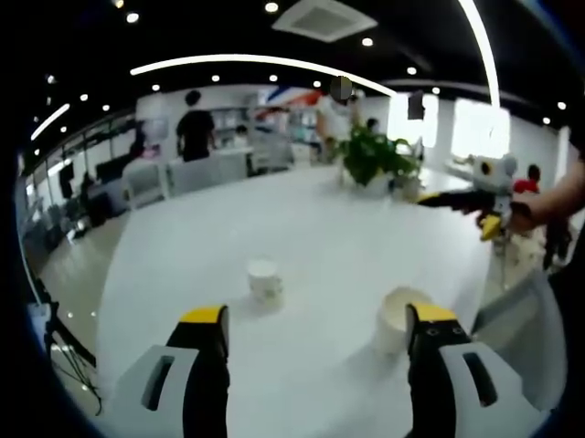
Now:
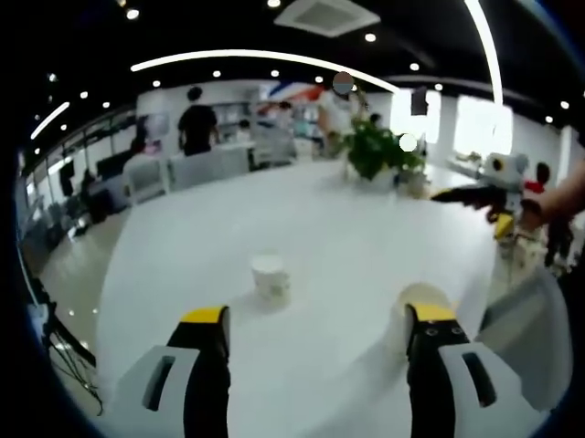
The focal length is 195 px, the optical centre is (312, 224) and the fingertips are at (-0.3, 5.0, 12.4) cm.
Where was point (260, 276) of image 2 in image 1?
[254, 280]
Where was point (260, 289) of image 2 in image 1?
[254, 293]
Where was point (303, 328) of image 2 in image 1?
[296, 330]
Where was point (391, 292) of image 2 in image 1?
[379, 295]
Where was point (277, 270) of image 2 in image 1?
[271, 274]
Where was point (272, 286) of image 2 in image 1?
[266, 290]
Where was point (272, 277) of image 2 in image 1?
[266, 281]
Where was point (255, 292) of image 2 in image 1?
[250, 296]
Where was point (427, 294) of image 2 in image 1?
[416, 297]
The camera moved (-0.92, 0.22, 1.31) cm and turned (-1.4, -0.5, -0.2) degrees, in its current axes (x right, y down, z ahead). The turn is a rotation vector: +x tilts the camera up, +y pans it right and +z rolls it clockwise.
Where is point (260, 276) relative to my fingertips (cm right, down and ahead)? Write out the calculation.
Same point in image 1: (254, 280)
Lens distortion: small
With the camera's turn undone = (254, 280) rotated by (1.4, 0.5, 0.2) degrees = (256, 275)
Shift in x = 256 - 260 = -4 px, too small to triangulate
Estimated depth ≈ 26.8 cm
Right of the camera ≈ -7.7 cm
Down from the camera ≈ 7.5 cm
From the fingertips = (right, down, depth) - fingertips = (-7.7, 7.5, 26.8) - (-0.3, 5.0, 12.4) = (-7.4, 2.5, 14.4) cm
Between the fingers? no
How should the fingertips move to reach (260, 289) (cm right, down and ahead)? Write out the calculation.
Same point in image 1: (254, 293)
Lens distortion: small
With the camera's turn undone = (254, 293) rotated by (1.4, 0.5, 0.2) degrees = (256, 287)
Shift in x = 256 - 260 = -4 px, too small to triangulate
Estimated depth ≈ 28.1 cm
Right of the camera ≈ -8.2 cm
Down from the camera ≈ 10.1 cm
From the fingertips = (right, down, depth) - fingertips = (-8.2, 10.1, 28.1) - (-0.3, 5.0, 12.4) = (-7.9, 5.1, 15.7) cm
Between the fingers? no
